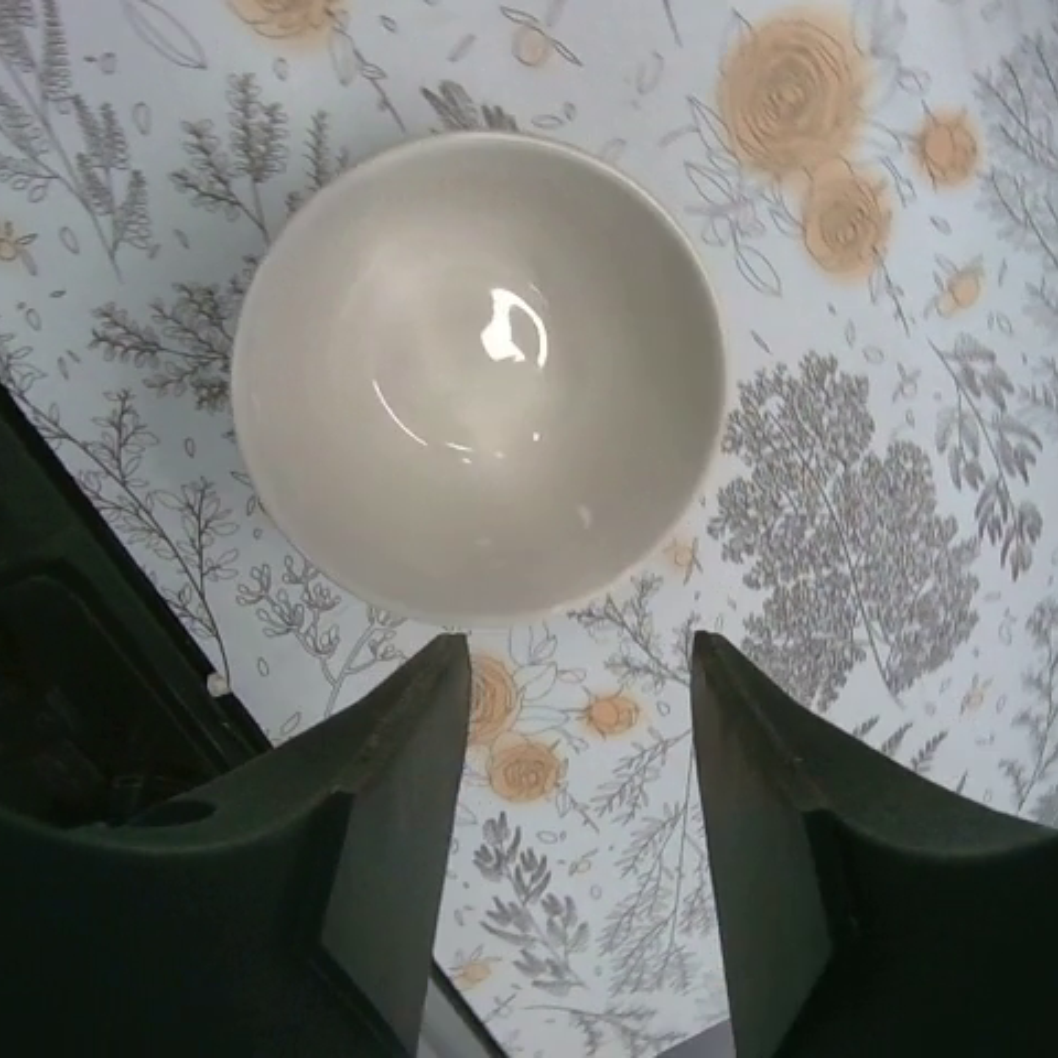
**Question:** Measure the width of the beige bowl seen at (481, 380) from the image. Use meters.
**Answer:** roughly 0.119m

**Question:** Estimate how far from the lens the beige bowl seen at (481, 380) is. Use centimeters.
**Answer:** roughly 26.3cm

